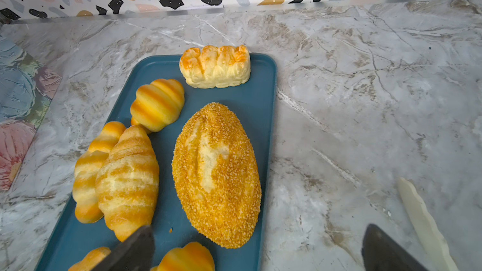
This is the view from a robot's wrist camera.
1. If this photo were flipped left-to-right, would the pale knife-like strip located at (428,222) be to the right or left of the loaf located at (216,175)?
Left
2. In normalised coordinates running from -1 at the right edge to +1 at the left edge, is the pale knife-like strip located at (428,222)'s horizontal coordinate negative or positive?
Negative
